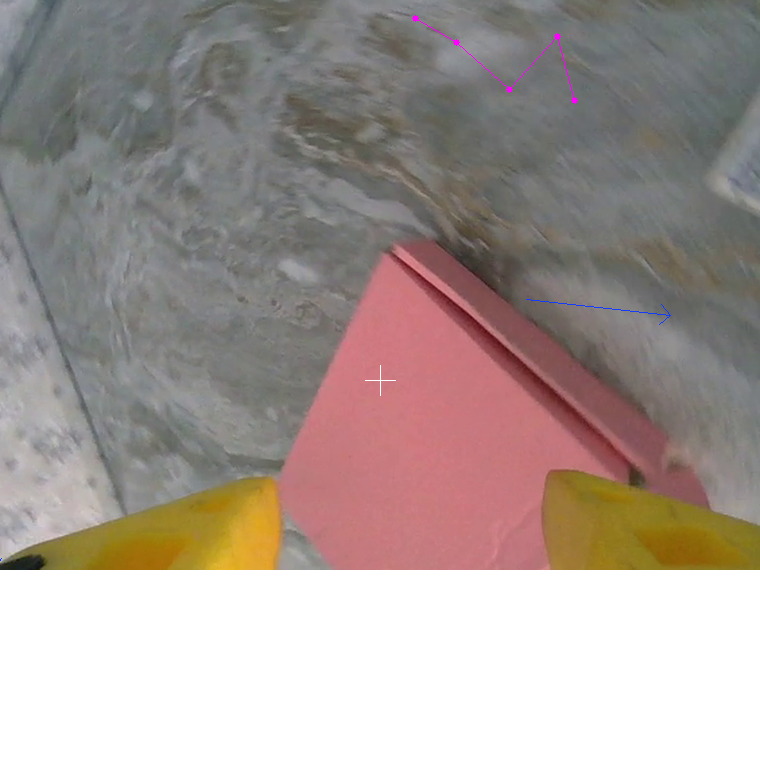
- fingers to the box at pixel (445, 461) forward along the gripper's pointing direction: 10.6 cm
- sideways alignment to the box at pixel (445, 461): 1.6 cm to the right
